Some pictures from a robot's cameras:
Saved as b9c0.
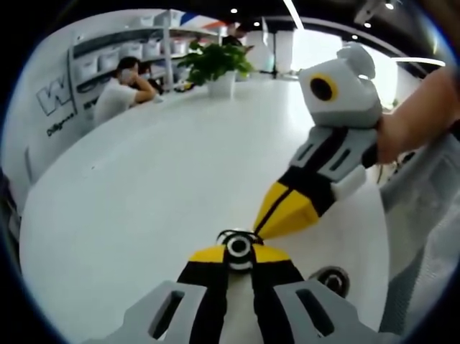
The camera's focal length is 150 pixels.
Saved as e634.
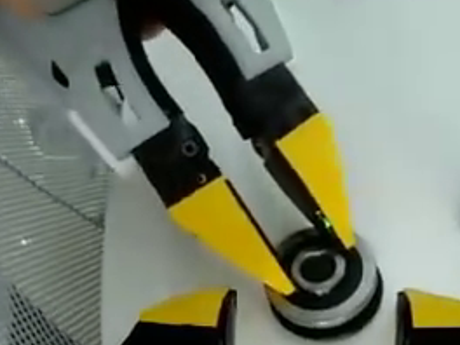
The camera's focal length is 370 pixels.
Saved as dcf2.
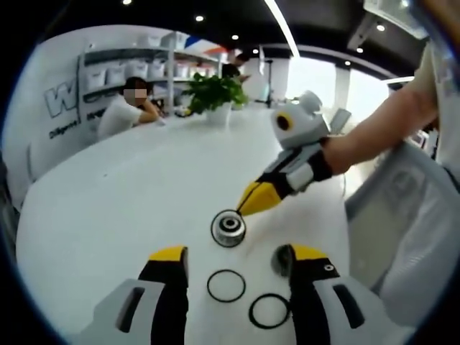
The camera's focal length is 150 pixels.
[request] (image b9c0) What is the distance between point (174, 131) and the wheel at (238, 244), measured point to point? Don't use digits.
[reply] three hundred forty-four millimetres
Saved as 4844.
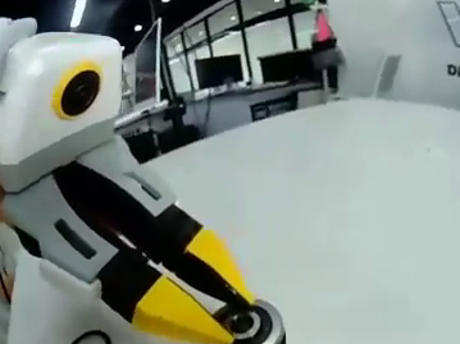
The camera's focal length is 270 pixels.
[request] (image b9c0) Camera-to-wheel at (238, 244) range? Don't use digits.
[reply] one hundred twenty-eight millimetres
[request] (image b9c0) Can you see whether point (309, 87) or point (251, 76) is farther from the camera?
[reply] point (251, 76)
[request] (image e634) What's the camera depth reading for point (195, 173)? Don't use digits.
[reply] one hundred fifteen millimetres
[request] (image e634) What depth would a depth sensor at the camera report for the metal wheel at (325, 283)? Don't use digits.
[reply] one hundred twenty-one millimetres
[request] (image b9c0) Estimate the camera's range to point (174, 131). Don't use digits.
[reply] three hundred seventy-one millimetres
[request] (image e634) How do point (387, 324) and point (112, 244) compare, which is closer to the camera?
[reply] point (387, 324)
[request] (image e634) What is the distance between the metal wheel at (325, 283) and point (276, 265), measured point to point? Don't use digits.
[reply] nineteen millimetres
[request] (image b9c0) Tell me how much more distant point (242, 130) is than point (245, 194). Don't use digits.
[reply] one hundred forty-nine millimetres
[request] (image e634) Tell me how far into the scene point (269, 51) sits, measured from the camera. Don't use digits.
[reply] one hundred twenty-four millimetres
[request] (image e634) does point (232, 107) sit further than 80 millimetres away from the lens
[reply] yes
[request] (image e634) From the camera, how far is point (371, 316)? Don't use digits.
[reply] one hundred twenty-two millimetres
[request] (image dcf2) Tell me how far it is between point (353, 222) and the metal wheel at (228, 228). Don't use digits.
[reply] two hundred seventy-one millimetres
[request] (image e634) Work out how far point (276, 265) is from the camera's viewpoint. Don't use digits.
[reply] one hundred eighteen millimetres
